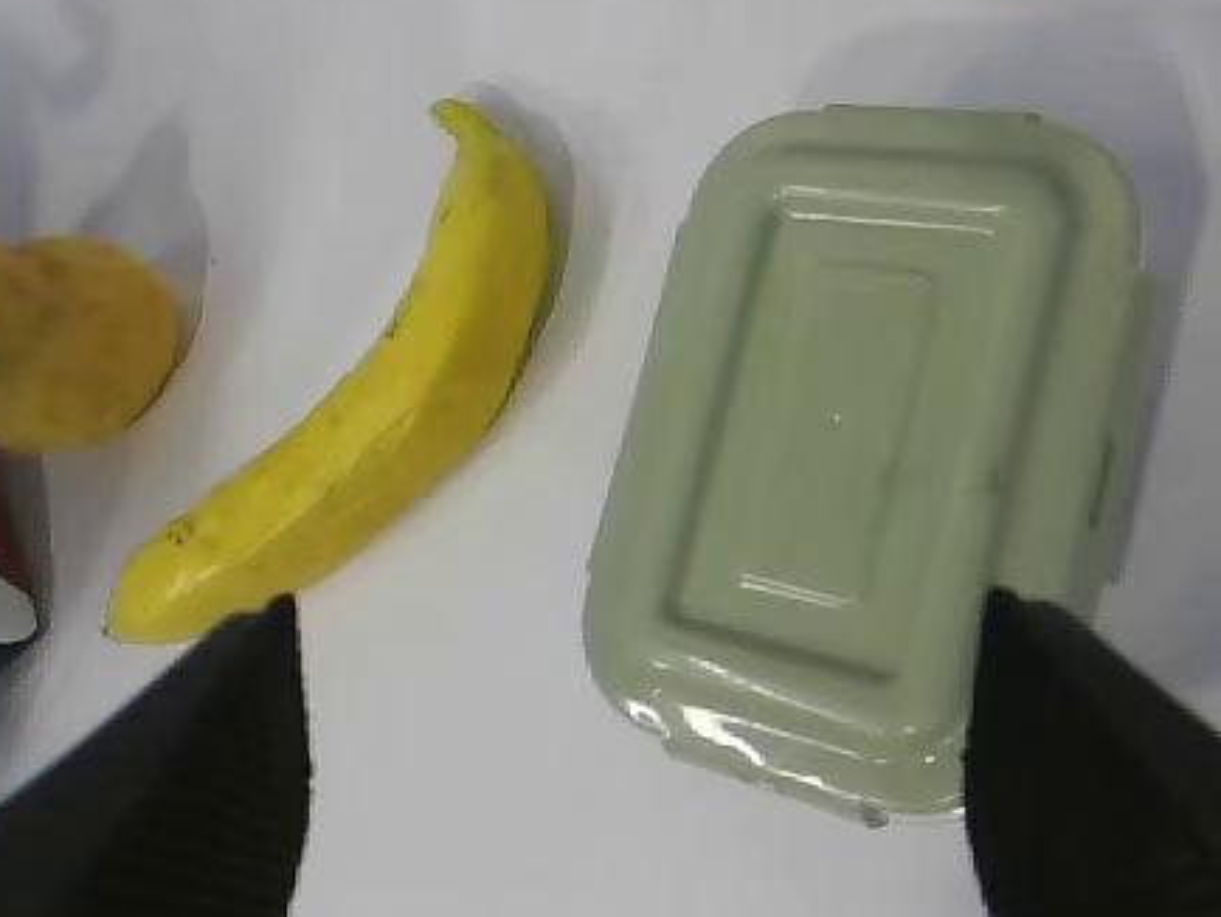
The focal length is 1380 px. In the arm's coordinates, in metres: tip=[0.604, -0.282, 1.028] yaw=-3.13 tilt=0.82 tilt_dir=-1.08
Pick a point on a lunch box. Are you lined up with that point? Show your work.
Lunch box: pixel (870, 454)
Spot straight below the gripper: (1046, 751)
Gap right in the picture ≈ -0.019 m
Gap up in the picture ≈ 0.057 m
Picture right, in the arm's axes = (cos(yaw), sin(yaw)) = (cos(-3.13), sin(-3.13)) = (-1.000, -0.012)
Picture up, in the arm's axes = (-sin(yaw), cos(yaw)) = (0.012, -1.000)
Move = gap right · picture right + gap up · picture up = -0.019 · (-1.000, -0.012) + 0.057 · (0.012, -1.000) = (0.020, -0.057) m
New position = tip + move = (0.604, -0.282) + (0.020, -0.057) = (0.624, -0.339) m
Distance to move = √(0.020² + (-0.057)²) = 0.060 m
Lined up (within 0.02 m)? 0.060 ≥ 0.02, so no
